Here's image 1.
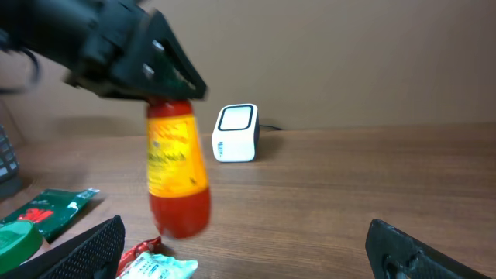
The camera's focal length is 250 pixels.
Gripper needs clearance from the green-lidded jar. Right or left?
Right
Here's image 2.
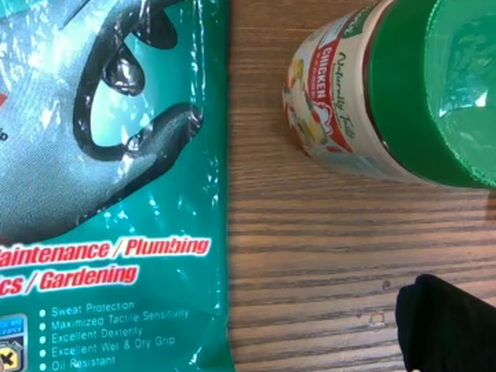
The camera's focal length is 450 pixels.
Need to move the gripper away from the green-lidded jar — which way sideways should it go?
Left
